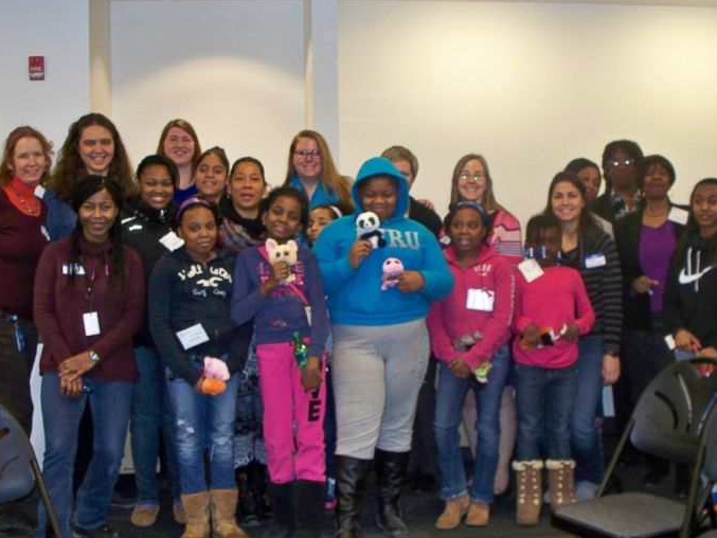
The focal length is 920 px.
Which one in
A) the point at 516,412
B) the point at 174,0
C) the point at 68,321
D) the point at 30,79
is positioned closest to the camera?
the point at 68,321

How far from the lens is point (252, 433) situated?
404cm

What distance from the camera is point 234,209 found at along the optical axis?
399 cm

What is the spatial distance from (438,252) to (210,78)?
2.94 meters

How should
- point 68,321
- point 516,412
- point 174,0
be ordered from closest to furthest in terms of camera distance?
1. point 68,321
2. point 516,412
3. point 174,0

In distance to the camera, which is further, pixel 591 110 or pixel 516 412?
pixel 591 110

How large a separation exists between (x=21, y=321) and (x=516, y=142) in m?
3.58

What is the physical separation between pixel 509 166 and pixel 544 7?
43.9 inches

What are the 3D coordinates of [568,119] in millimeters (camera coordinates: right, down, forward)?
(1448, -1035, 6340)

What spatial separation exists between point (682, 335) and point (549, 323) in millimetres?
632

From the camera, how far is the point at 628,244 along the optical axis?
4530 mm

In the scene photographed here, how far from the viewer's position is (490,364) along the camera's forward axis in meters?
4.03

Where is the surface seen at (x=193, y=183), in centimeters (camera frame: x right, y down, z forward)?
(-80, -41, 446)

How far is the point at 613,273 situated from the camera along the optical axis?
166 inches

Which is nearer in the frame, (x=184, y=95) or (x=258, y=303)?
(x=258, y=303)

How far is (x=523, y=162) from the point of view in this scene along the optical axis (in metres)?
6.33

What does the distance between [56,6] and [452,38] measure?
2.58 meters

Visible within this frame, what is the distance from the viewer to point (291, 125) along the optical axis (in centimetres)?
624

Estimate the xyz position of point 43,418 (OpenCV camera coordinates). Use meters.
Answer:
(-1.21, 0.58, 3.58)

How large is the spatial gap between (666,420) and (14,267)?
8.89 ft

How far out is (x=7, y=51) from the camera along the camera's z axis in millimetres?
5103

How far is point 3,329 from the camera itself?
396 cm

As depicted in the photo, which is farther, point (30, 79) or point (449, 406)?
point (30, 79)
